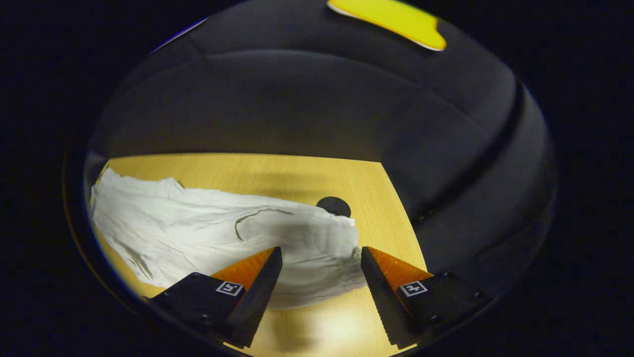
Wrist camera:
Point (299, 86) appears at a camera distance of 0.23m.
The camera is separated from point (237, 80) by 0.20m.
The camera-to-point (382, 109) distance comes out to 0.27m.
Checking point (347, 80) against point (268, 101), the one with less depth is point (347, 80).
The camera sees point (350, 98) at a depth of 0.26m.
